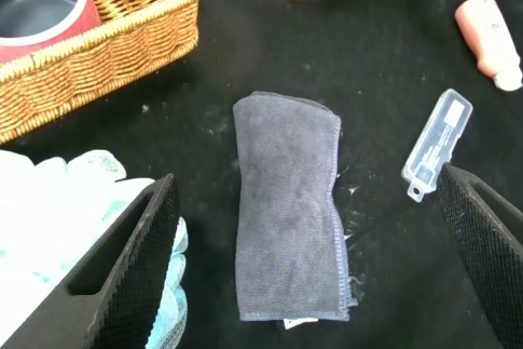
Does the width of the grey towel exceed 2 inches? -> yes
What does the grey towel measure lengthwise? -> 6.8 inches
